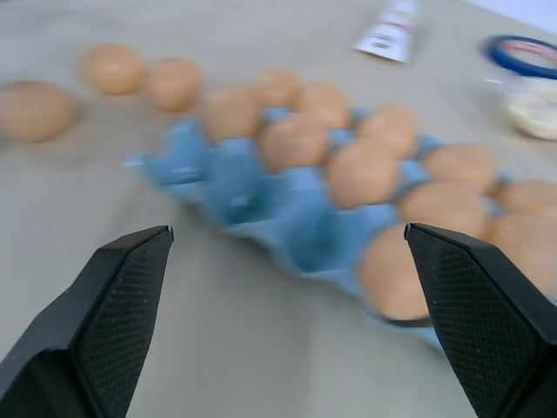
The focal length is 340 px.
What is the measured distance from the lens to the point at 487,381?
0.065 metres

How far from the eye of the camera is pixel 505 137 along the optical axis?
1.023ft

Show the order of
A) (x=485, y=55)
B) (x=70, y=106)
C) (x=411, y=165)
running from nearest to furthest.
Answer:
(x=411, y=165), (x=70, y=106), (x=485, y=55)

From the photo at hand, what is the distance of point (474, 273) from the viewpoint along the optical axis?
2.76 inches

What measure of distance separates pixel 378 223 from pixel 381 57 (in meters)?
0.293

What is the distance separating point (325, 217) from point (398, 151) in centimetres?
7.9

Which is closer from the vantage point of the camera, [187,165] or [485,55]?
[187,165]

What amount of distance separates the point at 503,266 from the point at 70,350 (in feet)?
0.266

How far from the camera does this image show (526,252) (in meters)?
0.178

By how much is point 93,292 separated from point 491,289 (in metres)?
0.075

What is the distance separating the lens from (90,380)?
2.28 inches

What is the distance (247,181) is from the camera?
0.219 metres

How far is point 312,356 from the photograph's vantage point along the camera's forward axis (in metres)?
0.160

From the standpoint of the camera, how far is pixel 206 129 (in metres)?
0.241

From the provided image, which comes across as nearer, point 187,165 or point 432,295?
point 432,295

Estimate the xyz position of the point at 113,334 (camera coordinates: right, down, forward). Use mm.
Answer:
(-30, 24, 65)

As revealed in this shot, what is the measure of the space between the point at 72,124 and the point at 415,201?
260mm

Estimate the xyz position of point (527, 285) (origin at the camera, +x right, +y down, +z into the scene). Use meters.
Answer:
(0.048, 0.015, 0.064)

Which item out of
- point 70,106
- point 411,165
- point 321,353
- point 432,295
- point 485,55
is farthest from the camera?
point 485,55

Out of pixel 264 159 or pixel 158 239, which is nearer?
pixel 158 239

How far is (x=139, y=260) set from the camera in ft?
0.256

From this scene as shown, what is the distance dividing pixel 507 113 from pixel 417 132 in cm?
16.7

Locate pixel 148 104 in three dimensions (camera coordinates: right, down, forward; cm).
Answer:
(-10.8, -9.0, 29.7)
